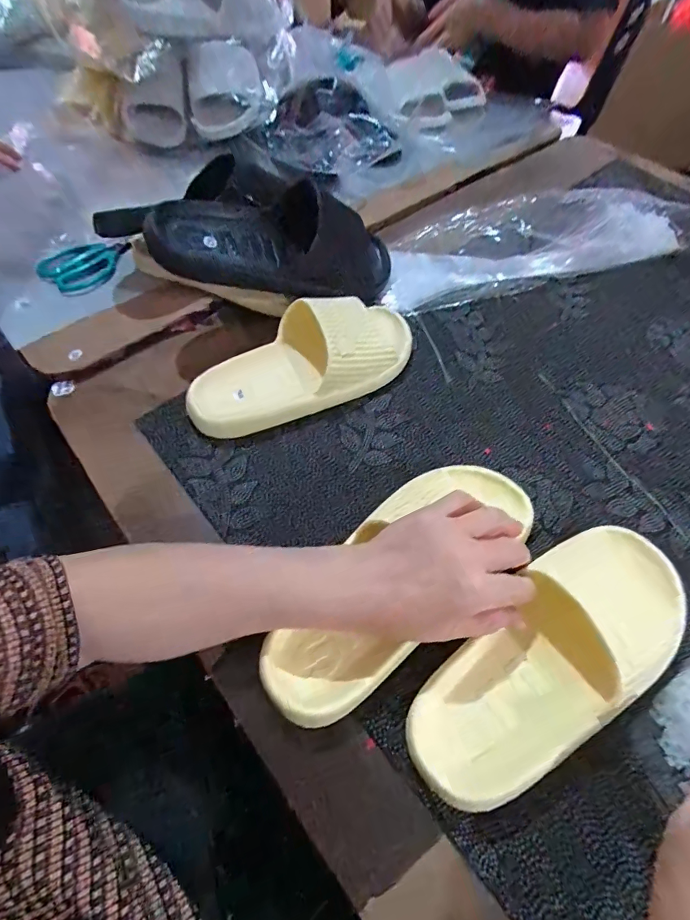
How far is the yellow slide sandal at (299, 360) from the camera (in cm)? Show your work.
Endpoints: (186, 401), (409, 325)
Actual span ≈ 23.7 cm
Span in pixels = √((409 − 186)² + (401 − 325)²) = 236 px
Focal length ≈ 450 px
Depth = focal length × actual span / span in pixels = 450 × 23.7 / 236 = 45.2 cm
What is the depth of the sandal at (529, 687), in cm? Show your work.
Endpoints: (664, 553), (429, 787)
Actual span ≈ 22.4 cm
Span in pixels = √((664 − 429)² + (787 − 553)²) = 332 px
Depth = focal length × actual span / span in pixels = 450 × 22.4 / 332 = 30.4 cm
